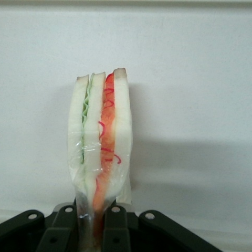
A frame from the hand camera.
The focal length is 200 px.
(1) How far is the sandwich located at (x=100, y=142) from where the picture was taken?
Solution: About 125 mm from the camera.
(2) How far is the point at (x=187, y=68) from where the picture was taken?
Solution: About 222 mm from the camera.
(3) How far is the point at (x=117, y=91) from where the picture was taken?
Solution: About 144 mm from the camera.
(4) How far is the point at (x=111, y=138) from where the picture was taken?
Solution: About 127 mm from the camera.
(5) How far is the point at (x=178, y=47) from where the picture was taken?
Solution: About 220 mm from the camera.
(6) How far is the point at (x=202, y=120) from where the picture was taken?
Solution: About 227 mm from the camera.
